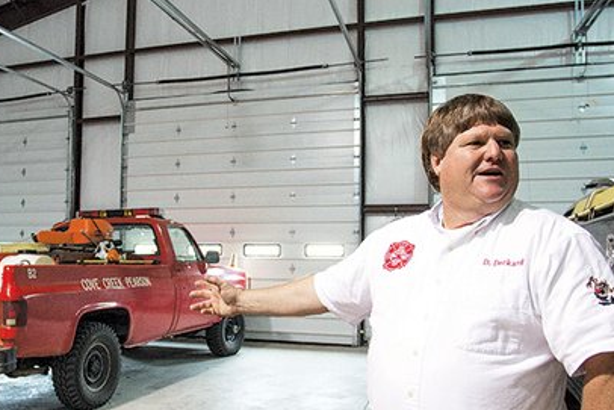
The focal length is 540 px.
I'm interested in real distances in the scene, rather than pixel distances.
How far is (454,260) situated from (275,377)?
5488mm

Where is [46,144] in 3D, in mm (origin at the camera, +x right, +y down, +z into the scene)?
(-5497, -1260, 10920)

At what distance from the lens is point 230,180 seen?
9.89 meters

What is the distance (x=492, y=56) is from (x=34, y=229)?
9.23m

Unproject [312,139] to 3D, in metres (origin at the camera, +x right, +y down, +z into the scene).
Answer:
(0.04, -1.11, 9.70)

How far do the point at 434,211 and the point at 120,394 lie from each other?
4755mm

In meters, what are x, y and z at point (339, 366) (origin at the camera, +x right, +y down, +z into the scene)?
(0.41, 2.20, 7.21)

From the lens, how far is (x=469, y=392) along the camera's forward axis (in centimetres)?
120

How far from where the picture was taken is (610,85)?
29.4 ft

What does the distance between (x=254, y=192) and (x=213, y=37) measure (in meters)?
3.20

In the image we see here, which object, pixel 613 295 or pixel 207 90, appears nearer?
pixel 613 295

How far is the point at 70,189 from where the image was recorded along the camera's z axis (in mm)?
10542

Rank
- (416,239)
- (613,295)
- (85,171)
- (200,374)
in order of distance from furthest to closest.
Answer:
(85,171), (200,374), (416,239), (613,295)

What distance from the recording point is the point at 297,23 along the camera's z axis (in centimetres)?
1016

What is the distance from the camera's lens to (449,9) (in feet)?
31.6

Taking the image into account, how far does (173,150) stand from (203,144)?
632 mm

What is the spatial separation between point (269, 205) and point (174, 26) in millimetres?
4144

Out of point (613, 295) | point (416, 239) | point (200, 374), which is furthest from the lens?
point (200, 374)

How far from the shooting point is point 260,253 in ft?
31.6

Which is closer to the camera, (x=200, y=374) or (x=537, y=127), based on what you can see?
(x=200, y=374)

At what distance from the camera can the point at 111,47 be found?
1102 cm

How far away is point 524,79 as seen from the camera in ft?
30.3

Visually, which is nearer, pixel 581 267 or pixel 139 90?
pixel 581 267
